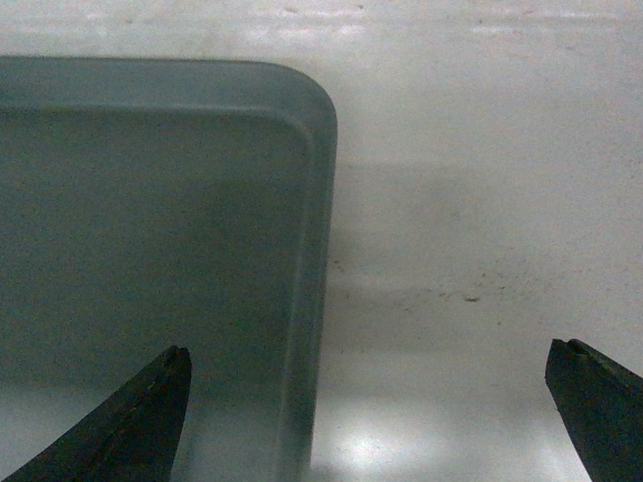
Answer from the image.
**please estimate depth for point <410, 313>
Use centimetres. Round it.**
Around 14 cm.

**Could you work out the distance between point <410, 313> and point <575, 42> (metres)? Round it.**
Around 0.15 m.

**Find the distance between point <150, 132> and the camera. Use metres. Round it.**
Around 0.17 m.

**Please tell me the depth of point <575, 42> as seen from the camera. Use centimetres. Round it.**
Around 19 cm.

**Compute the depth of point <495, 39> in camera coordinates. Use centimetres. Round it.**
Around 20 cm.

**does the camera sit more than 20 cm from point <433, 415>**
No.

